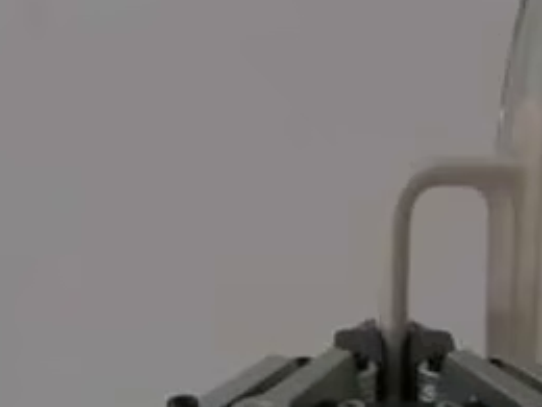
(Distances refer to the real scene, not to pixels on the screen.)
how far between pixel column 307, row 182 and pixel column 94, row 236
Roughly is fine. Write numbers in words.

one hundred sixty-eight millimetres

what's the real distance pixel column 117, row 57 to pixel column 242, row 226
Roughly is fine. Write numbers in words.

one hundred sixty-five millimetres

i need the depth for pixel column 94, row 236
Roughly is fine. Write numbers in words.

five hundred forty-seven millimetres

Would you say pixel column 357, row 120 lies more than 200 millimetres from where the camera is? Yes or no?

yes

